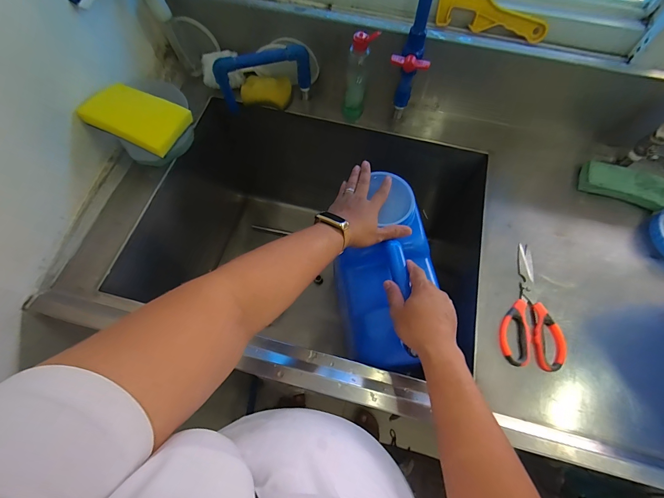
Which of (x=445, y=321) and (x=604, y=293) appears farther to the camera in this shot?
(x=604, y=293)

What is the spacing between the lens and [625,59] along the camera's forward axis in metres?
0.585

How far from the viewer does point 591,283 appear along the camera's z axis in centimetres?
53.8

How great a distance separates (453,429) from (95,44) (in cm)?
77.9

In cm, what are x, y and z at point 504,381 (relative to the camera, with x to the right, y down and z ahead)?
(25.4, 19.6, 47.3)

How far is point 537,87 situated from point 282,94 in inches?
21.76

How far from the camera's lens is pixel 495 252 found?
55.9 centimetres

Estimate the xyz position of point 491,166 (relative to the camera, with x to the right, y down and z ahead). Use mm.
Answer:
(318, -164, 637)

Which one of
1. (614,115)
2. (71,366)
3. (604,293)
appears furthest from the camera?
(614,115)

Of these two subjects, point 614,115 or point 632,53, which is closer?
point 632,53

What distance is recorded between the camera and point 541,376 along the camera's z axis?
47.6cm

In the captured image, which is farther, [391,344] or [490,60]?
[490,60]

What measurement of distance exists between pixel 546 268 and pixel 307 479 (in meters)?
0.501

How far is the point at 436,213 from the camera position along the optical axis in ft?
3.346

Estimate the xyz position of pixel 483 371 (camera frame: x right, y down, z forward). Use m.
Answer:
(0.227, 0.184, 0.480)

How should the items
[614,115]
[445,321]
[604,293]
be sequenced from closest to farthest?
[445,321], [604,293], [614,115]

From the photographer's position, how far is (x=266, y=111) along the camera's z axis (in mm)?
763

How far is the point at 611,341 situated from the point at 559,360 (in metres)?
0.101

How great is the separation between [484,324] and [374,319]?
7.03 inches

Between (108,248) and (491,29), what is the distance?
0.794 meters

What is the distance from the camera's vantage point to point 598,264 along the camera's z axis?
553 millimetres

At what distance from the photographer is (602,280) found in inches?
21.33

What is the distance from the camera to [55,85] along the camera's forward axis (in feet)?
1.566
